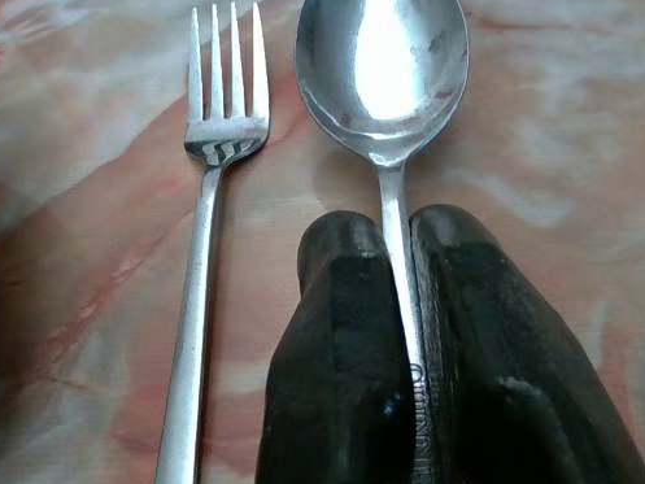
the spot at column 165, row 208 observed depth (centimeters):
13.8
the spot at column 126, row 90 observed depth (centimeters):
17.1
the spot at column 483, row 265 observed depth (centimeters):
7.7
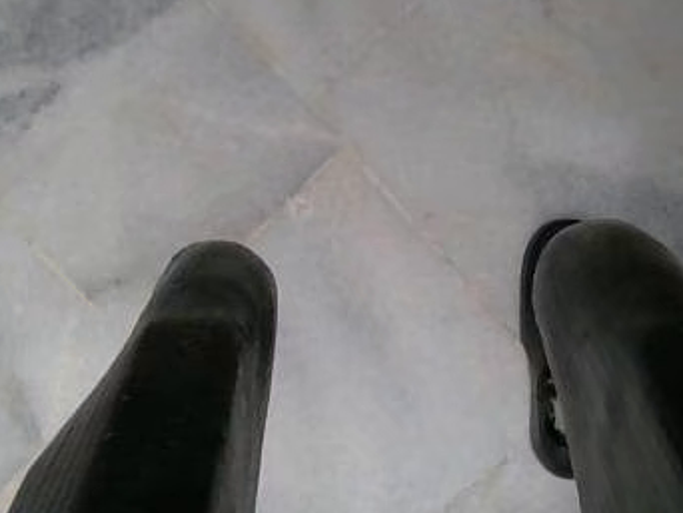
the spot at column 298, row 490 observed depth (centimeters):
66.7
the spot at column 636, row 110 observed depth (centimeters):
60.4
the spot at column 212, row 204 observed depth (centimeters):
65.6
